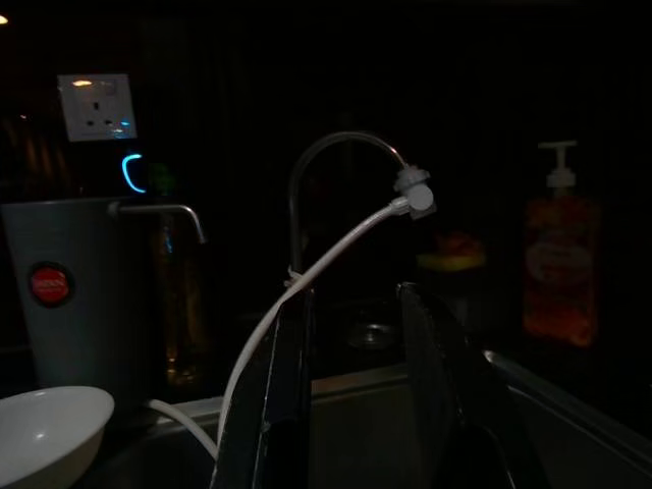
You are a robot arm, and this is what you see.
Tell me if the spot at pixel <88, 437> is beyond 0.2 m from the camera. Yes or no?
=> Yes
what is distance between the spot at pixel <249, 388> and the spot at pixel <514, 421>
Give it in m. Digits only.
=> 0.043
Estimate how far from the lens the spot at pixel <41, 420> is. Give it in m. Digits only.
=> 0.406
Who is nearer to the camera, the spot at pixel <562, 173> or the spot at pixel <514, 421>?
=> spot at pixel <514, 421>
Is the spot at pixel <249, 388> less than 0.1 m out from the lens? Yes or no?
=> Yes
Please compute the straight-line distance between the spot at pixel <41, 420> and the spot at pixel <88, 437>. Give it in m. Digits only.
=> 0.111
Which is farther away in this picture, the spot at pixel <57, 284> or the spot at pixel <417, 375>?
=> spot at pixel <57, 284>
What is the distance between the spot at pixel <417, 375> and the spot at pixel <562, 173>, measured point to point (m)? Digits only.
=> 0.567
